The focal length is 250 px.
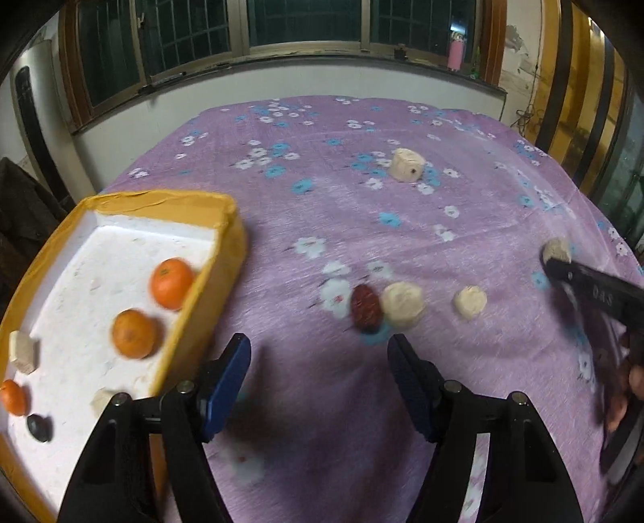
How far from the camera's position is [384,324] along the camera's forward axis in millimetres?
140

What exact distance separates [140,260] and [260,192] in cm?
12.9

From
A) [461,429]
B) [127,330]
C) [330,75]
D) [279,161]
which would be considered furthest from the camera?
[330,75]

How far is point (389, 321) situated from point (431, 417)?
0.078 metres

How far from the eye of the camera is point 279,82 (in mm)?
894

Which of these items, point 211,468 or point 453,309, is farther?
point 453,309

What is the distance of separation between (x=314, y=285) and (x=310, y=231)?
0.166ft

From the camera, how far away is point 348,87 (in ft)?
2.988

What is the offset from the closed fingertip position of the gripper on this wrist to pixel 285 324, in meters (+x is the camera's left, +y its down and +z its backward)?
(0.020, -0.004, -0.011)

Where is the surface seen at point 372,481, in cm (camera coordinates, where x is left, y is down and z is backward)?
(-2.6, 10.0, -8.5)

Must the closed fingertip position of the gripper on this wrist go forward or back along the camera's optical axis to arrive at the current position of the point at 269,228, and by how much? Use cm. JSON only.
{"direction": "forward", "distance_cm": 6.3}

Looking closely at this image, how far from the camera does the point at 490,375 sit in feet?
0.375

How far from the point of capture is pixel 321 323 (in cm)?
14.2

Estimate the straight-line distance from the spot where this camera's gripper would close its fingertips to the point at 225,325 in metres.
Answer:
0.058

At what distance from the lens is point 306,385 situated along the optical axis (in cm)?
11.9

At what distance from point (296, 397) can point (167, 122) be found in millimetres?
1499

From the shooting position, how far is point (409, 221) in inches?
7.70

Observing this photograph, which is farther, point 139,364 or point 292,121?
point 292,121

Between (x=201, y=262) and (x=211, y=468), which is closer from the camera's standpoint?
(x=211, y=468)

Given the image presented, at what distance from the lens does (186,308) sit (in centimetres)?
10.3

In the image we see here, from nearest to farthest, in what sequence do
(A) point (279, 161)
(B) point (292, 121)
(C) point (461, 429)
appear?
1. (C) point (461, 429)
2. (A) point (279, 161)
3. (B) point (292, 121)

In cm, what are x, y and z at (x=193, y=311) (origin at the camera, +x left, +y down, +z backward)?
(6.0, 1.9, -10.7)

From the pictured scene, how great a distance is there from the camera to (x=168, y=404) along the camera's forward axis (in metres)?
0.061

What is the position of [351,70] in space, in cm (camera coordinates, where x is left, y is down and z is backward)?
(-14.3, -90.9, -84.2)

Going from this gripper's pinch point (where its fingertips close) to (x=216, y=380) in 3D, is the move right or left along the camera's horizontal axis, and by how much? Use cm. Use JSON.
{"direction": "left", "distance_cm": 3.6}

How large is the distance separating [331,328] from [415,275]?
0.069m

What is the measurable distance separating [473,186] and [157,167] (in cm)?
42.8
